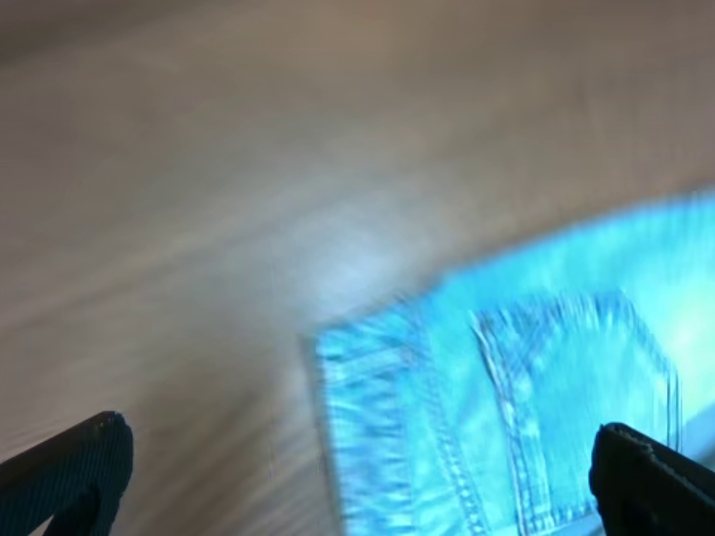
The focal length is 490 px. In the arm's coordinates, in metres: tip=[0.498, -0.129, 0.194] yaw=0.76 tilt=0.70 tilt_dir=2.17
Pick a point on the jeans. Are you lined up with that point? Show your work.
Jeans: at (626, 322)
Where the gripper would land if it went straight down: (318, 404)
Error right in the image ≈ 0.205 m
Error up in the image ≈ 0.053 m
Image right, in the arm's axes = (cos(yaw), sin(yaw)) = (cos(0.76), sin(0.76)) = (0.725, 0.689)
Image up, in the arm's axes = (-sin(yaw), cos(yaw)) = (-0.689, 0.725)
Move = error right × image right + error up × image up = 0.205 × (0.725, 0.689) + 0.053 × (-0.689, 0.725) = (0.112, 0.180) m
New position = tip + move = (0.498, -0.129) + (0.112, 0.180) = (0.610, 0.051) m
Distance to move = √(0.112² + 0.180²) = 0.212 m
Lined up (within 0.02 m)? 0.212 ≥ 0.02, so no
